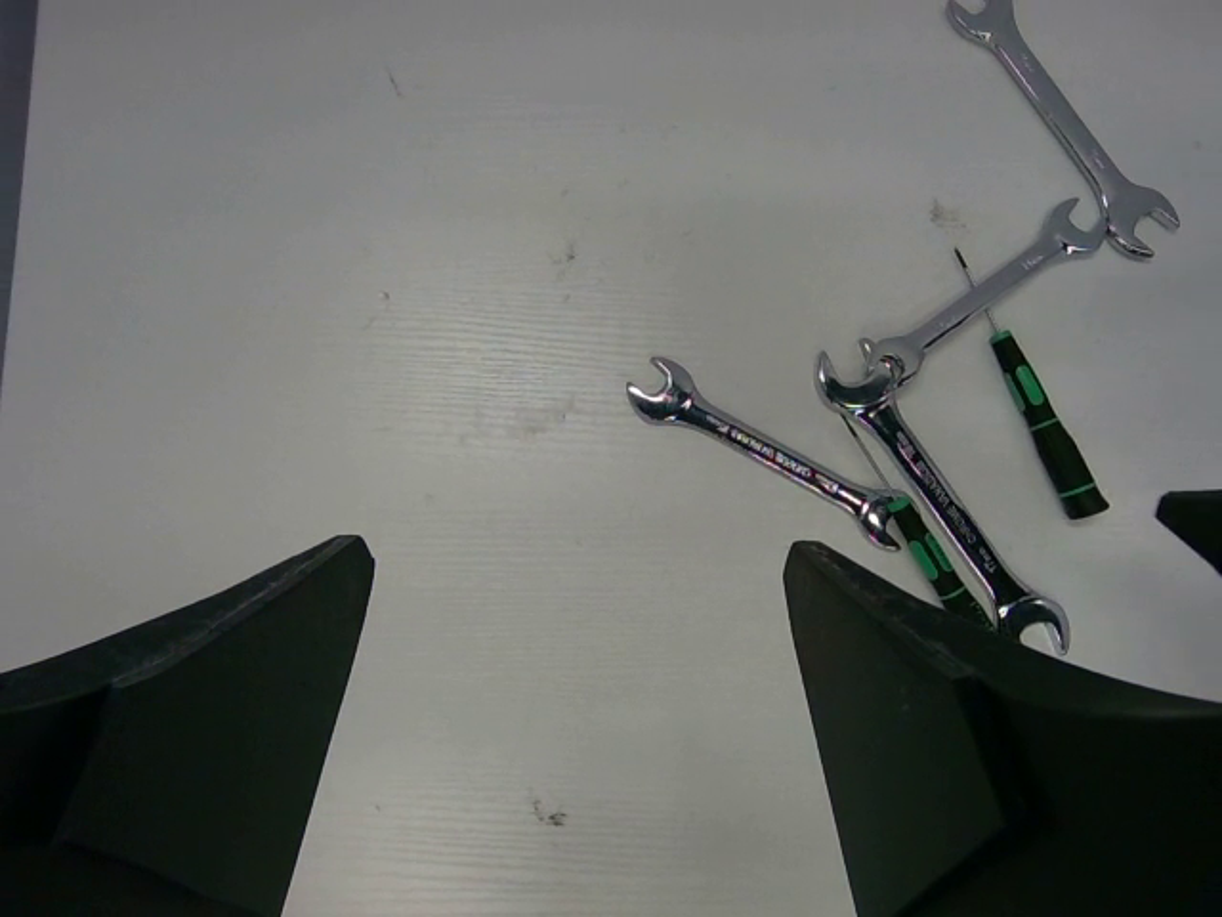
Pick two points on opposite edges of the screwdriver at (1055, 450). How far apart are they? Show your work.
Real size: about 9.9 cm
Endpoints: (992, 332), (1091, 516)
Size in the image = sqrt((1091 - 992)^2 + (516 - 332)^2) = 209 px
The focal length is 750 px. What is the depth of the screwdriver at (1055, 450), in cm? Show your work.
Depth = focal length * real size / size in the image = 750 * 9.9 / 209 = 35.5 cm
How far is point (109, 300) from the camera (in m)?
0.38
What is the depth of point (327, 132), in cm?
38.7
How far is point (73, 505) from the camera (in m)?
0.37
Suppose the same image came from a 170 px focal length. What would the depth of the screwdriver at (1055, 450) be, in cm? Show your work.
Depth = focal length * real size / size in the image = 170 * 9.9 / 209 = 8.1 cm
